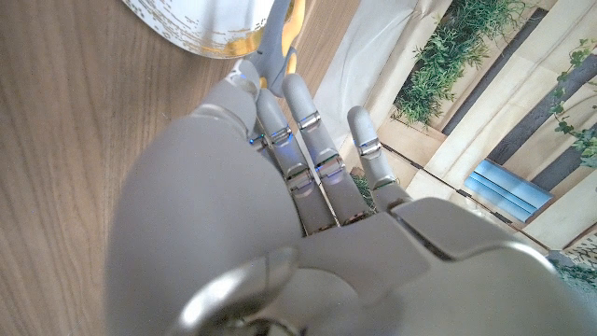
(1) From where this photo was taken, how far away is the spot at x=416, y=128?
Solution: roughly 461 mm
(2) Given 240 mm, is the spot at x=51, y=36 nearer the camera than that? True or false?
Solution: true
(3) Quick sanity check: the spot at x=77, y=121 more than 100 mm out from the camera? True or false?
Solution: true
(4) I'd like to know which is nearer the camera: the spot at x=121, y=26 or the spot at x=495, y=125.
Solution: the spot at x=121, y=26
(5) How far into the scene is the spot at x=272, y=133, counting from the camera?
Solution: roughly 130 mm
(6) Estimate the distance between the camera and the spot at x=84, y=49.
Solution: roughly 147 mm
